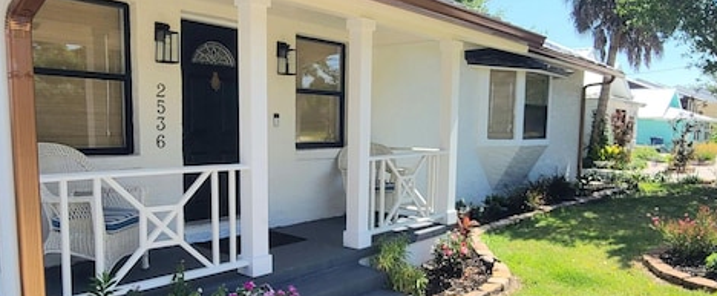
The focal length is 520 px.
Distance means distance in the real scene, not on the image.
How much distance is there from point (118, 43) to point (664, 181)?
12680 millimetres

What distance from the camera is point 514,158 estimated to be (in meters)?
9.17

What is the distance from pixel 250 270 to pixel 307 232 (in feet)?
5.25

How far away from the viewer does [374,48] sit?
729 cm

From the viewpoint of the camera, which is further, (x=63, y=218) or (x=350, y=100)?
(x=350, y=100)

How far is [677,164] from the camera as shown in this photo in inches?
577

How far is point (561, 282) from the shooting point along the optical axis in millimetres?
5105

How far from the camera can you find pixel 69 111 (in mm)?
4367

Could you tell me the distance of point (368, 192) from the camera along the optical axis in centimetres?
497

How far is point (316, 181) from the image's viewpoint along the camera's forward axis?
20.7ft

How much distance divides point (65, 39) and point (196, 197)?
191 centimetres

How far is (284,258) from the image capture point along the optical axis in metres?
4.45

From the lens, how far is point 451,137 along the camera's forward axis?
576cm

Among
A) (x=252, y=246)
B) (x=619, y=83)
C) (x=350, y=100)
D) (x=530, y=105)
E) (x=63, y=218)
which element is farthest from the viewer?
(x=619, y=83)

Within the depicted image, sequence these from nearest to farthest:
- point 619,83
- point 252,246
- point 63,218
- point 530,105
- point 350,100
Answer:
point 63,218
point 252,246
point 350,100
point 530,105
point 619,83

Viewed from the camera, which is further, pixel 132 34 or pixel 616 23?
pixel 616 23

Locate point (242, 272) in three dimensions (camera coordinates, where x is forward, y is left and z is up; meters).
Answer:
(4.02, 0.89, -0.96)

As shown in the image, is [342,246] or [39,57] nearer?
[39,57]

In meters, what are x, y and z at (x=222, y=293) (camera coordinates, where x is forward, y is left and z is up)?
(3.41, 0.89, -0.95)

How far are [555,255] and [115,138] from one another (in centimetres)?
489

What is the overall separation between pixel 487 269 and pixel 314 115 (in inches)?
106

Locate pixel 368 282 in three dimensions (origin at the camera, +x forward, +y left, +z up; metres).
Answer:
(4.45, -0.09, -1.16)

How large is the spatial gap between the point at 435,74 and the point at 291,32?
250 cm
